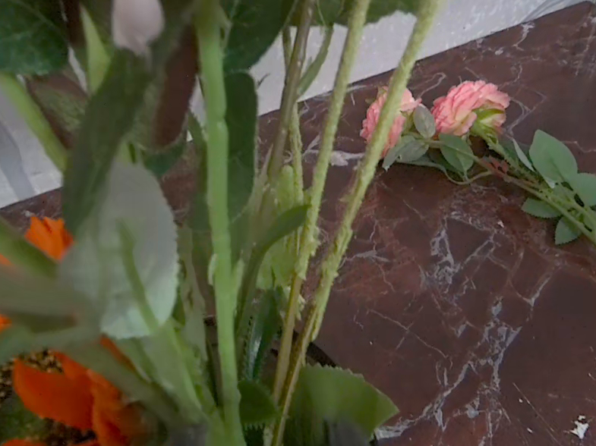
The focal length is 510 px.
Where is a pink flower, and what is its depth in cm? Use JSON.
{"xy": [477, 97], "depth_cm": 49.6}
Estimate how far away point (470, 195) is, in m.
0.493
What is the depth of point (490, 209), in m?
0.480
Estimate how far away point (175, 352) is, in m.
0.108
